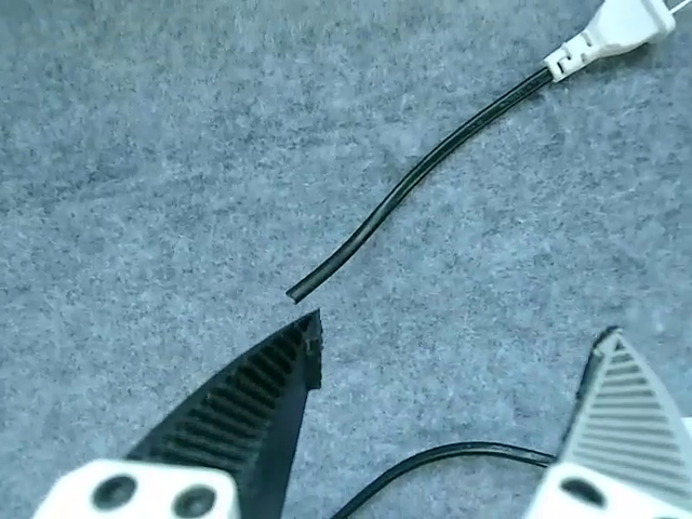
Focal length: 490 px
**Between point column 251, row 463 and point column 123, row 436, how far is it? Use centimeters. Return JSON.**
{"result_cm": 16.8}

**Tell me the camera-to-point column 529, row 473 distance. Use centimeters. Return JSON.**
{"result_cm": 20.0}

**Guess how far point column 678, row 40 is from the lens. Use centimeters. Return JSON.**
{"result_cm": 16.9}

